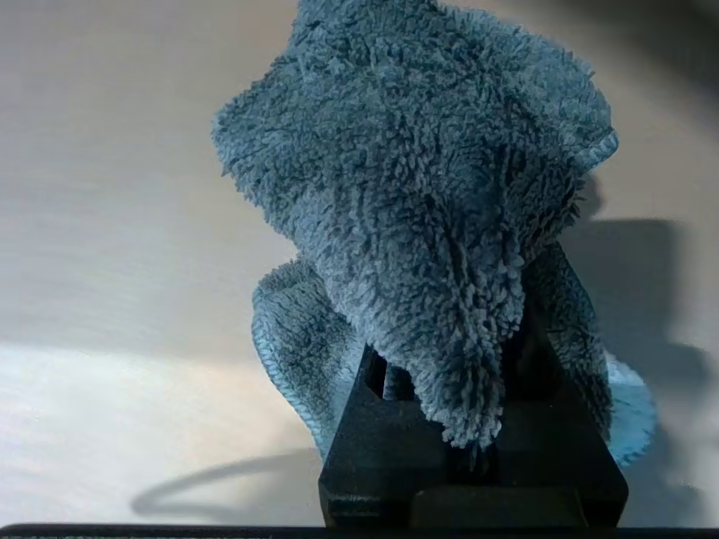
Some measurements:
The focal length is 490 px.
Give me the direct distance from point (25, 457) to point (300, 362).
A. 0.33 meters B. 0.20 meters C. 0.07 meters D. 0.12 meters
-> B
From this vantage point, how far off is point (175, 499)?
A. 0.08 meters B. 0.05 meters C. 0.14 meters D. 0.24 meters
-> D
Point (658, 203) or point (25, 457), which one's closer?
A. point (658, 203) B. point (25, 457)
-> A
